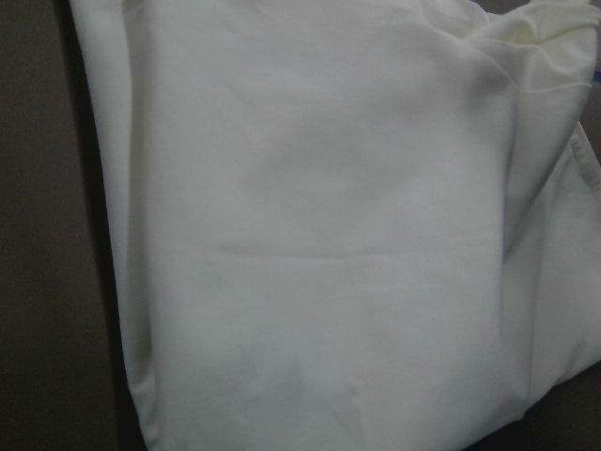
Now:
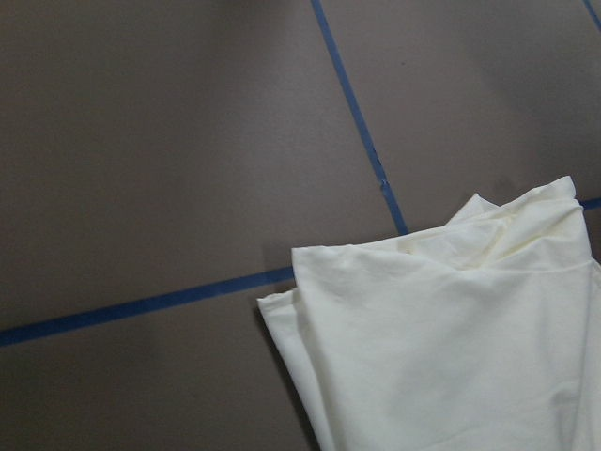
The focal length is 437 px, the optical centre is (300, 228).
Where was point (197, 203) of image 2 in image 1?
out of view
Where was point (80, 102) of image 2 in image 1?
out of view
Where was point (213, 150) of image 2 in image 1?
out of view
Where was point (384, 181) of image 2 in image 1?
out of view
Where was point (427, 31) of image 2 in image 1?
out of view
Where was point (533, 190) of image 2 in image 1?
out of view
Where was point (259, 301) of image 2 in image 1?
out of view
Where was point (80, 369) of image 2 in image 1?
out of view
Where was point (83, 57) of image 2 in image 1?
out of view
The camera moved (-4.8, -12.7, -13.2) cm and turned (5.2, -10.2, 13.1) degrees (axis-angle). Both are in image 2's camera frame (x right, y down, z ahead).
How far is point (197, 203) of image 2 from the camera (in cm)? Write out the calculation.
Same point in image 1: out of view, so can't triangulate
Depth by eye ≈ 34.0 cm
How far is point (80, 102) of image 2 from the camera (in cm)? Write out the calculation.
Same point in image 1: out of view, so can't triangulate
Depth by eye ≈ 34.5 cm
